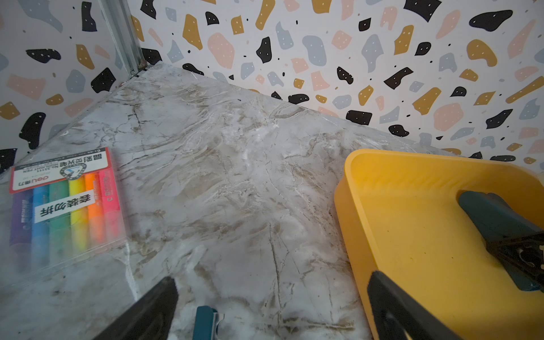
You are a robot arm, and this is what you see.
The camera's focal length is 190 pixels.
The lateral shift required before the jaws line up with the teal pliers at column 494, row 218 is 0.34 m right.
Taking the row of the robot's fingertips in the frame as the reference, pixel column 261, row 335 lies below it.
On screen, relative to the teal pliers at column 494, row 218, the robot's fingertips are lower.
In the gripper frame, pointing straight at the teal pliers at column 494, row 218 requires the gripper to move down.
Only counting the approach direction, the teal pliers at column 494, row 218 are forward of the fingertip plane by 0.16 m.
